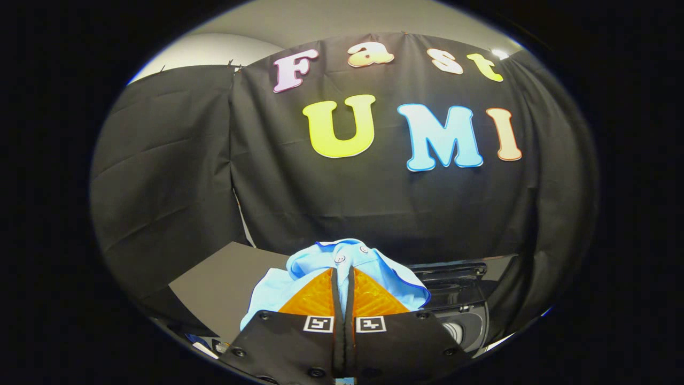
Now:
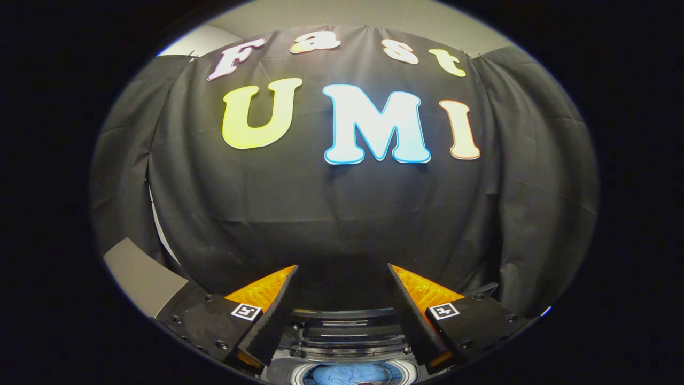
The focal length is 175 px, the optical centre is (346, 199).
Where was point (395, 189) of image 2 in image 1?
[458, 188]
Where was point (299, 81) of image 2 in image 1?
[372, 98]
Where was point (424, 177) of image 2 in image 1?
[478, 177]
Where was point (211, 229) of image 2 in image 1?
[305, 223]
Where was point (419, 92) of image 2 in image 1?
[469, 103]
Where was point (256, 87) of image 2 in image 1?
[334, 103]
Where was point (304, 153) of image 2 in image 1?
[387, 161]
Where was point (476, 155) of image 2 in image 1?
[519, 156]
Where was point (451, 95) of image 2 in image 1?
[494, 102]
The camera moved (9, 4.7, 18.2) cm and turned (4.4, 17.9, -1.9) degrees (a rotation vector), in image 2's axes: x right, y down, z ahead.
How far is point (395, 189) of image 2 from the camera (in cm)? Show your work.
In image 1: (458, 188)
Lens distortion: too large to triangulate
Depth: about 53.1 cm
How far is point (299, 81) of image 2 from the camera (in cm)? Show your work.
In image 1: (372, 98)
Lens distortion: too large to triangulate
Depth: about 48.0 cm
